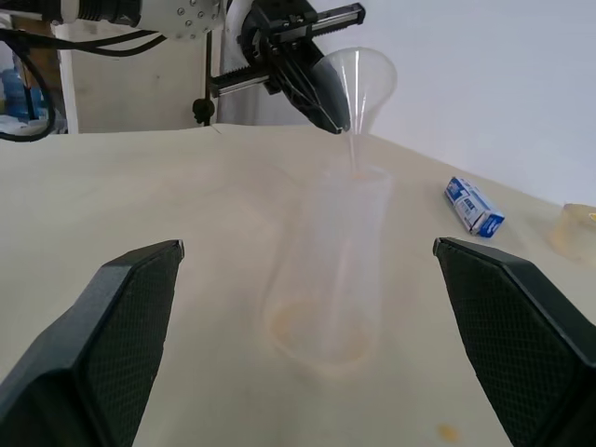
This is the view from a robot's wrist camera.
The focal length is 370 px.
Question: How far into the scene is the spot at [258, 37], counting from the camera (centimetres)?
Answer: 28.1 centimetres

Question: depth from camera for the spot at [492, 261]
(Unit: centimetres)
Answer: 7.6 centimetres

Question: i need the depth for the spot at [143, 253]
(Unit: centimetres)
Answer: 8.6 centimetres

